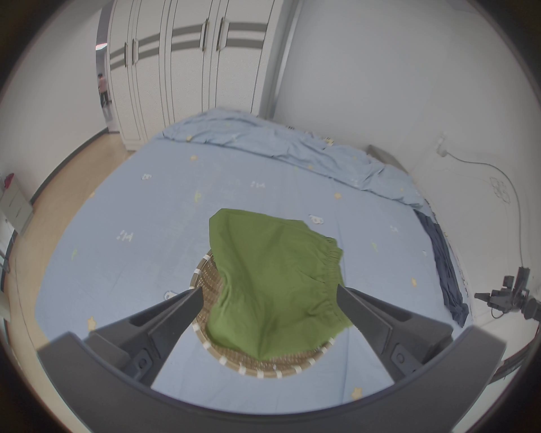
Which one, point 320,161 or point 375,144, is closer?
point 320,161

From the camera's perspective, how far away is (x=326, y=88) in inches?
41.86

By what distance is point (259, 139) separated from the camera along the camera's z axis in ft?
2.06

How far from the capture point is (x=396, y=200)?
69.3cm

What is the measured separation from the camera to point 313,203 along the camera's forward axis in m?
0.50

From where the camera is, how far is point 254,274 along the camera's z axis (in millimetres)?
248

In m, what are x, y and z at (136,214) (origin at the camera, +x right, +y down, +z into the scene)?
(-0.387, -0.005, 0.330)

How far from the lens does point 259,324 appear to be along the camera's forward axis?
0.597 ft

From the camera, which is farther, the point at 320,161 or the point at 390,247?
the point at 320,161

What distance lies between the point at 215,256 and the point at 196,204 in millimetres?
249

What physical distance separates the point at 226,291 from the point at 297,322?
0.12m

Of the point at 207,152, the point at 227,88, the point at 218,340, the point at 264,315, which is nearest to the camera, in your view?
the point at 218,340

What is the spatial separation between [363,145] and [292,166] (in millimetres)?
1391

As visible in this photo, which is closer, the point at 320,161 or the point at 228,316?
the point at 228,316

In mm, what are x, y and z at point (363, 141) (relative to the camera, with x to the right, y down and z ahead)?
(1061, -854, 1381)

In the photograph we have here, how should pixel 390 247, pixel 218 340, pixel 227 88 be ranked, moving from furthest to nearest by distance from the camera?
1. pixel 227 88
2. pixel 390 247
3. pixel 218 340

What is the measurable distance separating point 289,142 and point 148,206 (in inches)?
24.96

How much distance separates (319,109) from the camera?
123.9cm

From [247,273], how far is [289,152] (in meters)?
0.57

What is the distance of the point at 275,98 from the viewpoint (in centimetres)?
121.1

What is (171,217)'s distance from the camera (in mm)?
354

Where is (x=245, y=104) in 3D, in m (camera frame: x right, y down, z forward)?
(-0.181, -0.819, 0.900)

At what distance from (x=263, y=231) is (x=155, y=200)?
360 millimetres
